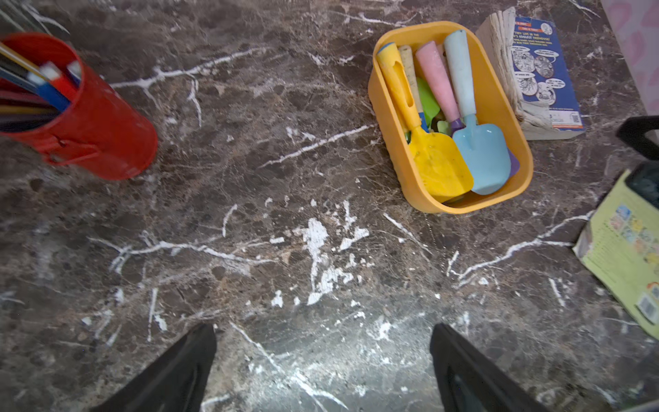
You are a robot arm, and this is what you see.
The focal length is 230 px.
Operator: you're the gripper. is the yellow shovel near column 442, row 168 less than 10 centimetres from your fingertips?
Robot: No
Operator: So is the red metal pencil cup near column 99, row 136 closer to the fingertips, or the storage box near column 493, row 106?
Robot: The red metal pencil cup
